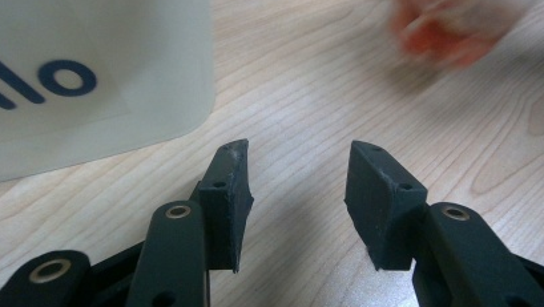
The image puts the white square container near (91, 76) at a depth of 9.1 cm.
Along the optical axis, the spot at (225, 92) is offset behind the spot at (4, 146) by 5.1 cm.
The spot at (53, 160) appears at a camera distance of 11.9 cm.
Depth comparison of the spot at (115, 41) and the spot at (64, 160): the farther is the spot at (64, 160).
